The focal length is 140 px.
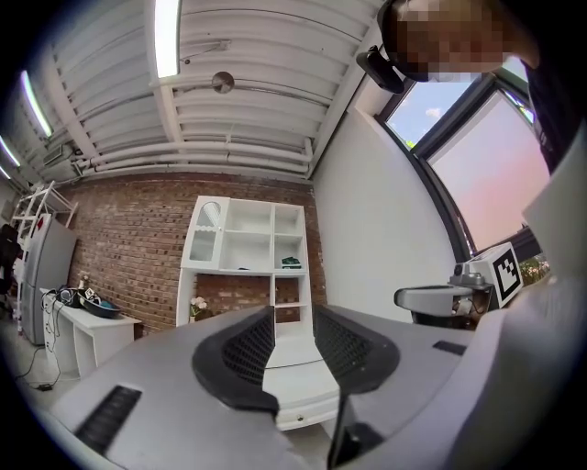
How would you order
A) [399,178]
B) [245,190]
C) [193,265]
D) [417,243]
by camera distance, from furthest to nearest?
[245,190] > [193,265] > [399,178] > [417,243]

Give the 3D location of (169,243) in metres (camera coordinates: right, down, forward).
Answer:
(-1.336, 0.093, 1.176)

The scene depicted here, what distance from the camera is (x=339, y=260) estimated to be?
1.314m

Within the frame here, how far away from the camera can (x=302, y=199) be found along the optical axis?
73.96 inches

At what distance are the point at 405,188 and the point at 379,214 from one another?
0.263 meters

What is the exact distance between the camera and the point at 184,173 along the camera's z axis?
155.3cm

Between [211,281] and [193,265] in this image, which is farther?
[211,281]

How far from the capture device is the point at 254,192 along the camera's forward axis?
1.712 metres

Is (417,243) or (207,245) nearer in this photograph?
(417,243)

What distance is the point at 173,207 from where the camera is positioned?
1.332 m

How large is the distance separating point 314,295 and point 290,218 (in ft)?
2.901

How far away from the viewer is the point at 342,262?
1275mm

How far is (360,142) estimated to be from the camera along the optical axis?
1.099 meters

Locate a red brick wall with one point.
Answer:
[129,248]

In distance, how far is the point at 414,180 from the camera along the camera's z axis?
676 mm

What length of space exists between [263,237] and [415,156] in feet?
4.699

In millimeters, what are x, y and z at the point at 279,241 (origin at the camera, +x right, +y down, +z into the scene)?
(-154, 68, 1356)

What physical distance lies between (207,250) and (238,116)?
1606 mm
